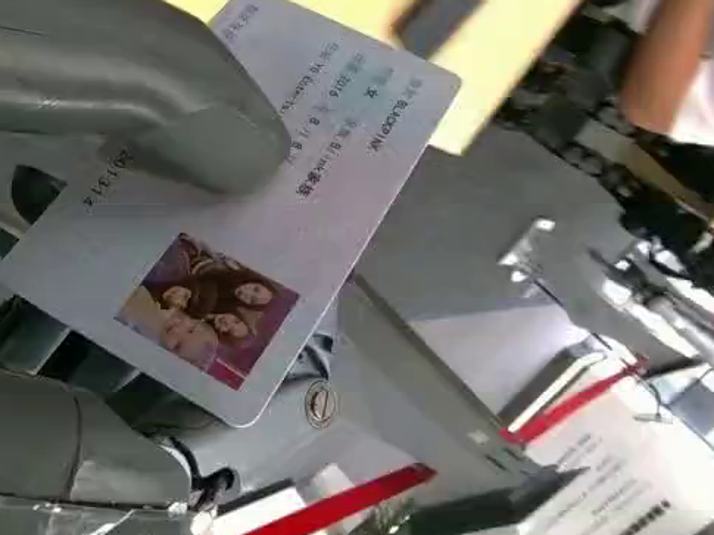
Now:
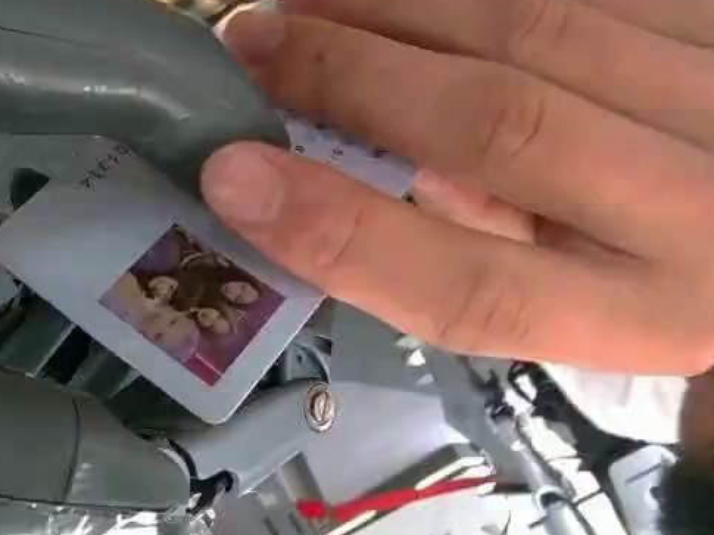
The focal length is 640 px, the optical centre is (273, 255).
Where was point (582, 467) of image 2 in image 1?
out of view
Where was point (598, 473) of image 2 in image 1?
out of view
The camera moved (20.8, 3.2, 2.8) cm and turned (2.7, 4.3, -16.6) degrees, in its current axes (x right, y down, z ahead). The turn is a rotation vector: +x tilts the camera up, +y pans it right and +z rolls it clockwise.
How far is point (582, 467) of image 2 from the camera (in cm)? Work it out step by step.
In image 1: out of view, so can't triangulate
Depth by eye ≈ 181.6 cm
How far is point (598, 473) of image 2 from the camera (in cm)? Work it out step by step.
In image 1: out of view, so can't triangulate
Depth by eye ≈ 174.0 cm
